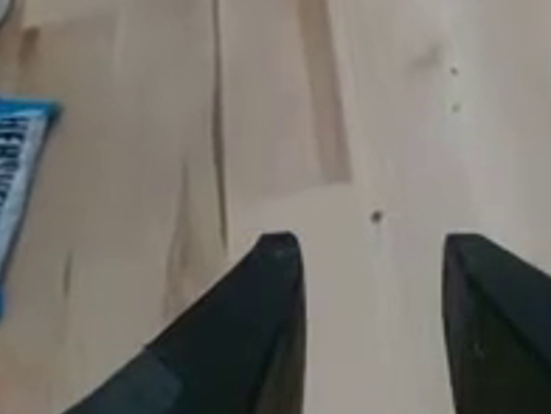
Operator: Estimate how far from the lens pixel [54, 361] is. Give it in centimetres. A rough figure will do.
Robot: About 29cm.
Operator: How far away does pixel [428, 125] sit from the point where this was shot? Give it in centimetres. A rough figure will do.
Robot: About 30cm.
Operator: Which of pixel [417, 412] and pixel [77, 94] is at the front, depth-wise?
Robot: Pixel [417, 412].
